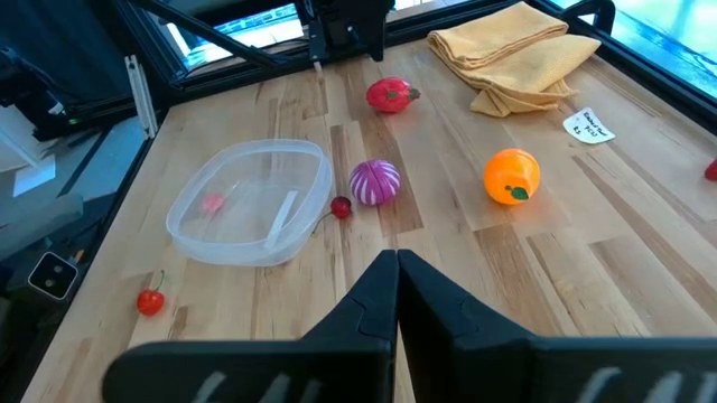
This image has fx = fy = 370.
fingers-to-red fruit at (x=392, y=93) vertical offset, tool frame = Up: 1.9 centimetres
the orange fruit at (x=511, y=174) side relative to gripper (left/right) = Right
fingertip distance (the small label card) = 42.5 centimetres
forward reach from the gripper tips to the red fruit at (x=392, y=93) = 44.3 centimetres
